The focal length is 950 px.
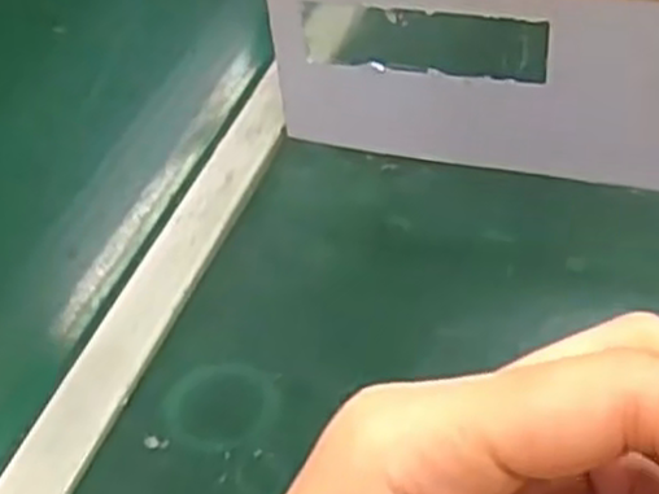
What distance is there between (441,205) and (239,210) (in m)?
0.13

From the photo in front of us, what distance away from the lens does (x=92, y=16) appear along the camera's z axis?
869 millimetres

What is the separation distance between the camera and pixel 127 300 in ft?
1.87

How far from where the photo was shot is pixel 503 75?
0.60 metres

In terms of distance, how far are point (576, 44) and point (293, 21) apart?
180 millimetres

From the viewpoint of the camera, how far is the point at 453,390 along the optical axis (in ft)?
0.47

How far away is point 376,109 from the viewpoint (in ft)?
2.10

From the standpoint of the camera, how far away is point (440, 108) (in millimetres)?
624

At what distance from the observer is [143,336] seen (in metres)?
0.54

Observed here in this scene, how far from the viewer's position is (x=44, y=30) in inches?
33.19

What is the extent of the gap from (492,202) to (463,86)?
7.6 centimetres

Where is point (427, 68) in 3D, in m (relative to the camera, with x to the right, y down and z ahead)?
(0.063, -0.113, 0.614)

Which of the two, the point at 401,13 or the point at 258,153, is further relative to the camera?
the point at 258,153

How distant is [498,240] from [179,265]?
0.20 metres

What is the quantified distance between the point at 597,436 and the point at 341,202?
49.9 centimetres

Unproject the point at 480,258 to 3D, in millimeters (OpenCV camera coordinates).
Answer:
(94, 7, 581)

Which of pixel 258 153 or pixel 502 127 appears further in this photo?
pixel 258 153

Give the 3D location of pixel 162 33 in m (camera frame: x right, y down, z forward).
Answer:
(-0.143, -0.184, 0.862)

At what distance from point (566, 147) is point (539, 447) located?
1.603 feet

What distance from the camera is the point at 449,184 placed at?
24.62 inches
